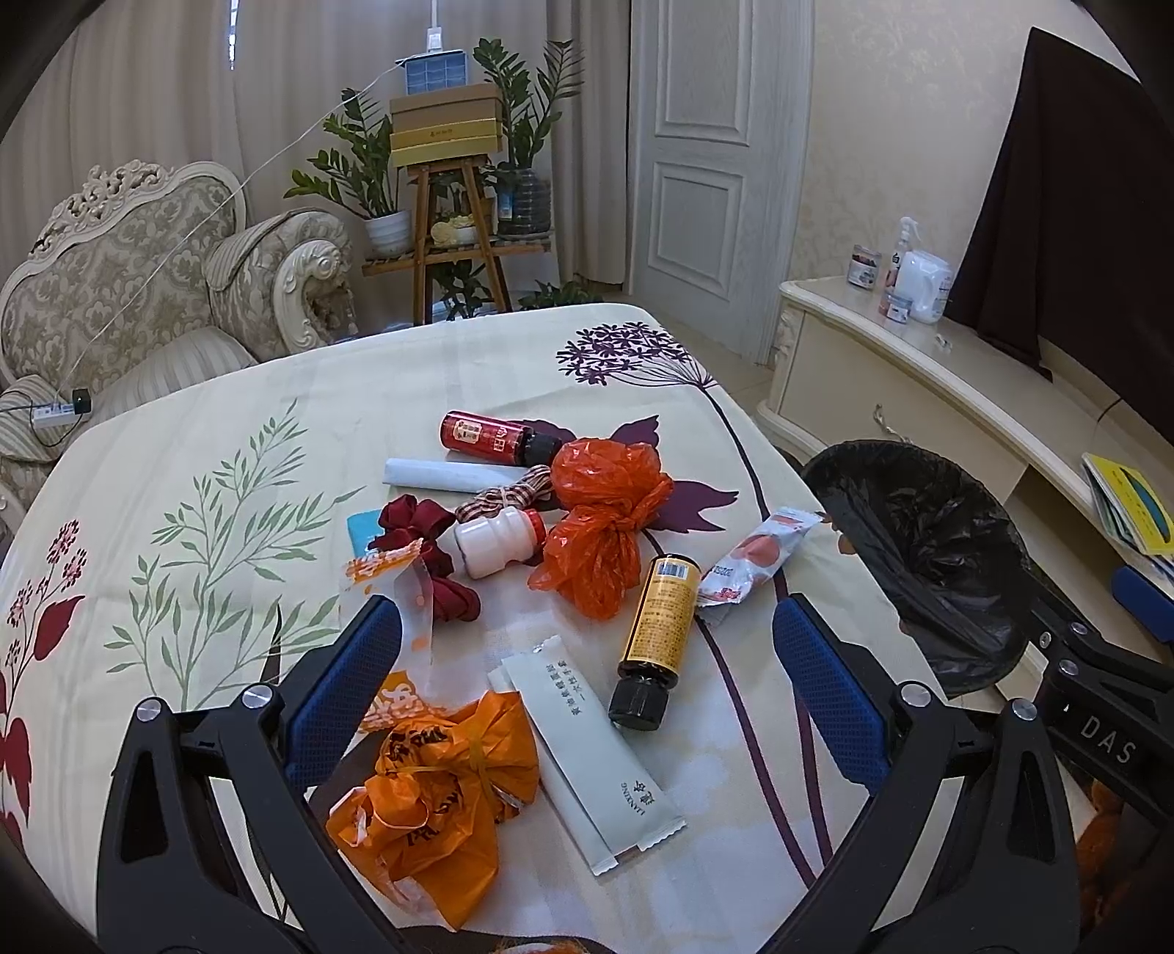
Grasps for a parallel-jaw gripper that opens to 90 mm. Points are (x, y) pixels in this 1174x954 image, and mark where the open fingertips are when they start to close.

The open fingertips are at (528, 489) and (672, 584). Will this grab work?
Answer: Yes

